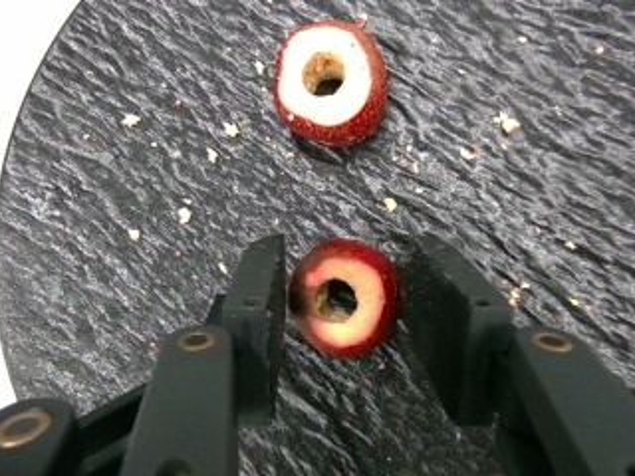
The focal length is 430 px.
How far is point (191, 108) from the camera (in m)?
0.13
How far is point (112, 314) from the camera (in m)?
0.13
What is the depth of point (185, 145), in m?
0.13
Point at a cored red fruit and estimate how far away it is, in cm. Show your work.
Location: (342, 284)
Edge pixels: (344, 238), (344, 356)
Apparent size = 356 - 238 = 118 px
Physical size ≈ 2.8 cm
Distance from the camera = focal length × physical size / apparent size = 430 × 2.8 / 118 = 10.2 cm
